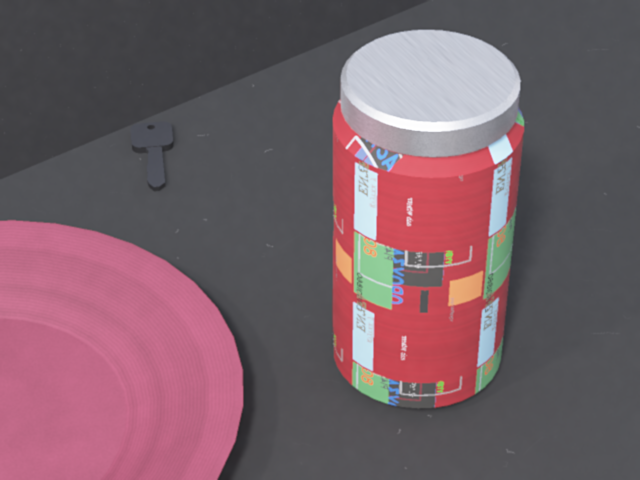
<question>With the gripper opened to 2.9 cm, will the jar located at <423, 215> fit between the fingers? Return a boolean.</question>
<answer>false</answer>
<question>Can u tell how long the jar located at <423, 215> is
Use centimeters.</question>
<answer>I'd guess 14.9 cm.</answer>
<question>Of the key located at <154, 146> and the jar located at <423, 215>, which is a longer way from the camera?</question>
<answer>The key is further.</answer>
